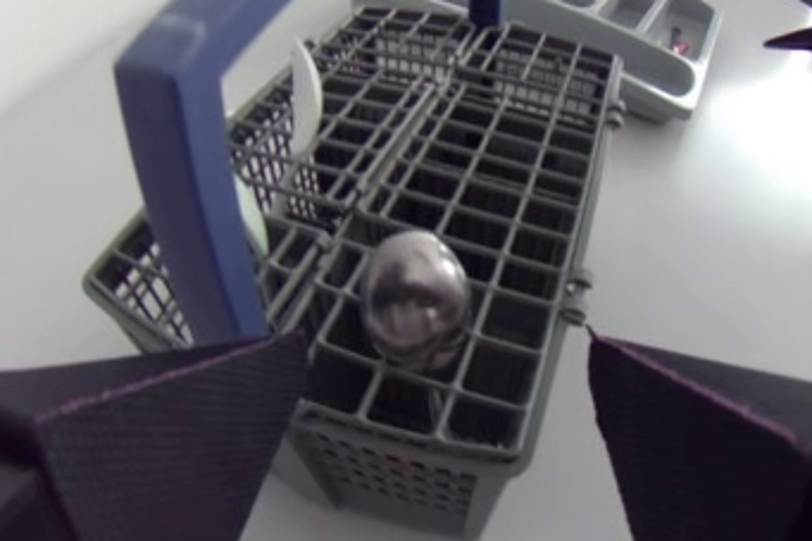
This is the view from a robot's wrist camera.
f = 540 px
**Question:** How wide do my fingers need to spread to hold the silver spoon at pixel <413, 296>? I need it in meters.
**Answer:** 0.025 meters

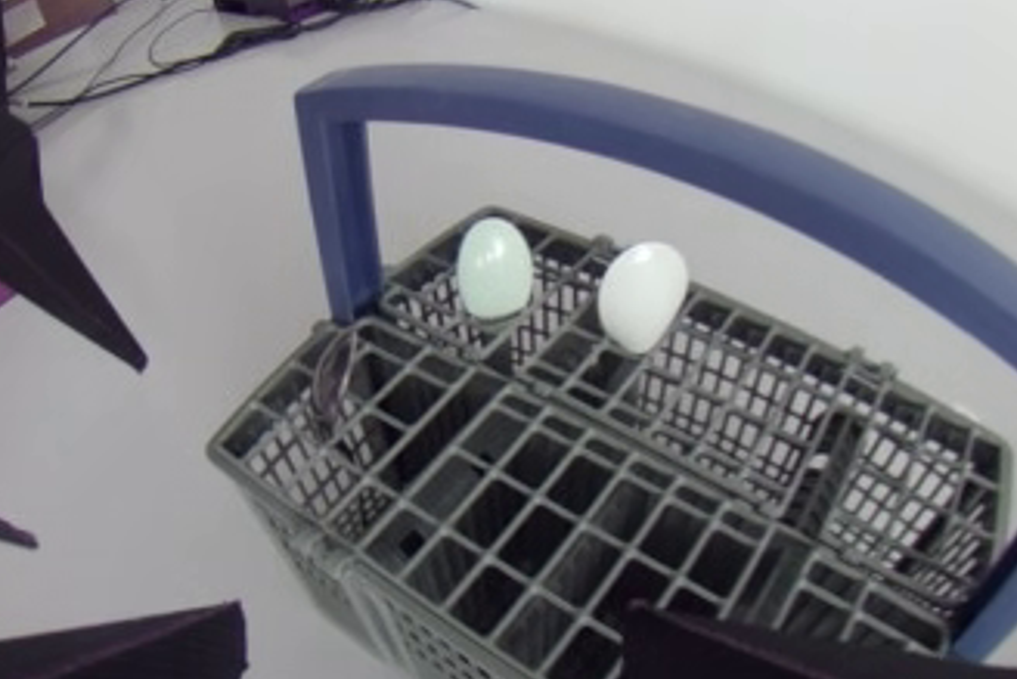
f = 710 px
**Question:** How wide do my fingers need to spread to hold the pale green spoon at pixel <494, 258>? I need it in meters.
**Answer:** 0.026 meters

